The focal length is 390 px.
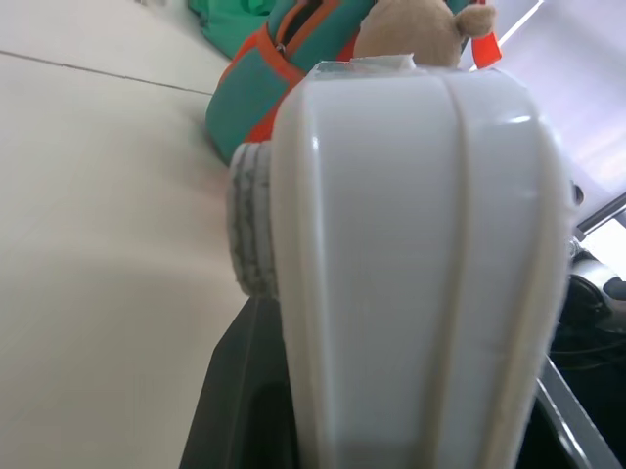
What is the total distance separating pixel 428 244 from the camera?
0.053 m

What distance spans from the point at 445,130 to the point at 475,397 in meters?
0.040

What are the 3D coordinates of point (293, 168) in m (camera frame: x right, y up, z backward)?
(-0.003, 0.009, -0.053)

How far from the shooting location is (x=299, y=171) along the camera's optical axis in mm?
52

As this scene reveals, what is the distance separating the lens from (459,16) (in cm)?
25.0

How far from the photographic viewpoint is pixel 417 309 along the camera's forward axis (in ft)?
0.180

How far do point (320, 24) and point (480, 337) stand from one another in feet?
0.875

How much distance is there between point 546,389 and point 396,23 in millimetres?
238

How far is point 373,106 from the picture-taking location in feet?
0.180

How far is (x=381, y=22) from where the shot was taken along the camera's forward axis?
0.242 metres

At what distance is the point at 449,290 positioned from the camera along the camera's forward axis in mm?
55

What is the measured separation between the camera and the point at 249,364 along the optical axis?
6.1cm

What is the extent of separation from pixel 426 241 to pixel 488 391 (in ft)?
0.085

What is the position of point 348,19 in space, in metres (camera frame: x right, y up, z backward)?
(0.025, 0.152, -0.265)

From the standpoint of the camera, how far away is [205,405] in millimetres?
60

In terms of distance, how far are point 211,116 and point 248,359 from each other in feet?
0.947

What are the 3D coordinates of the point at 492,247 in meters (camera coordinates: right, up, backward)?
(0.025, -0.002, -0.053)
